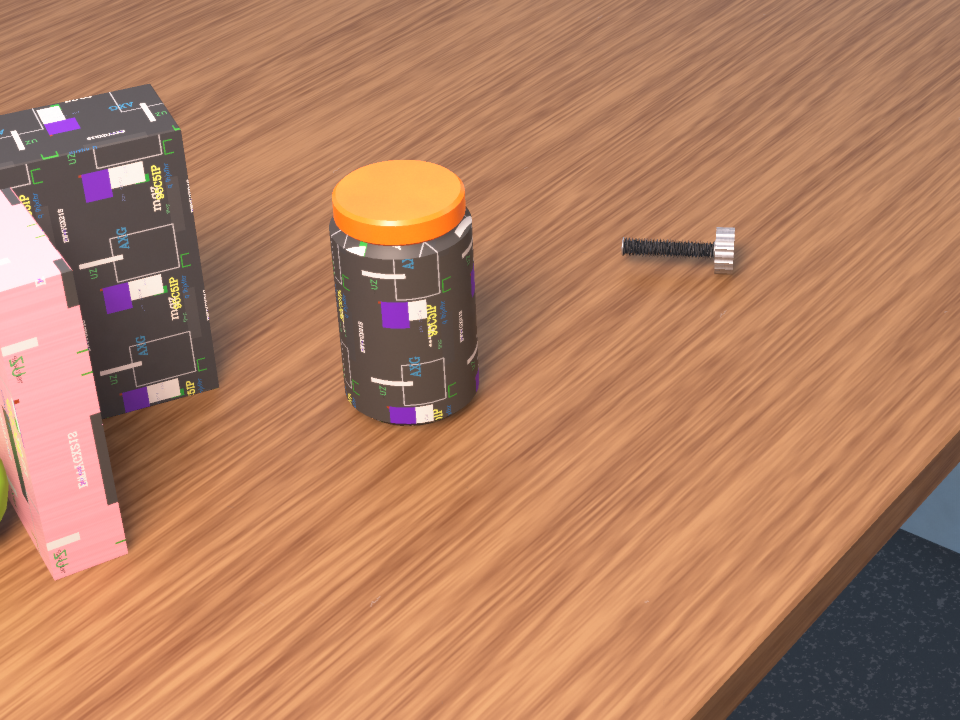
which is deeper the bolt at column 689, row 249 or the jar at column 405, row 291
a) the bolt
b) the jar
a
Measure longest side of the jar at column 405, row 291.
a) 14.4 cm
b) 8.8 cm
a
Let me know the depth of the box at column 120, row 238.
a) 57.5 cm
b) 92.6 cm
c) 35.7 cm
d) 149.0 cm
b
